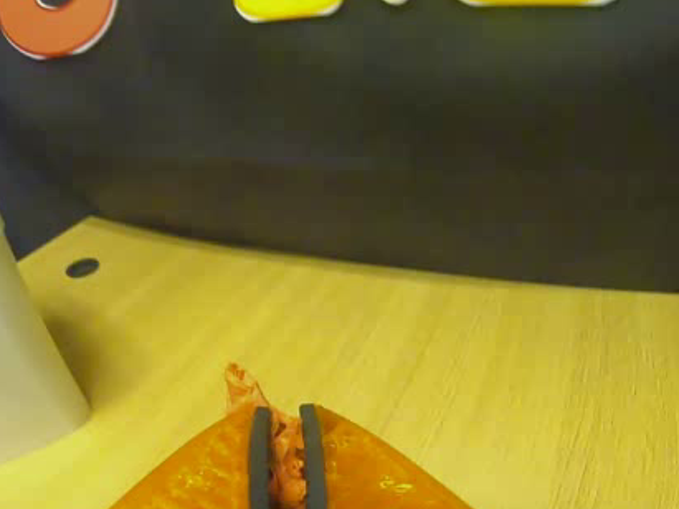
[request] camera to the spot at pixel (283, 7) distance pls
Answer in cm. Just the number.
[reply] 44.4
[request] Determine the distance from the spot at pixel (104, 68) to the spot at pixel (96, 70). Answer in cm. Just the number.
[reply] 1.6
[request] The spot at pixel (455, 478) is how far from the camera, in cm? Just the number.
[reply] 38.7
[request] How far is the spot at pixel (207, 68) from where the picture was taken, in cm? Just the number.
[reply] 52.0
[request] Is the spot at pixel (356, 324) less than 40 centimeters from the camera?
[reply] no
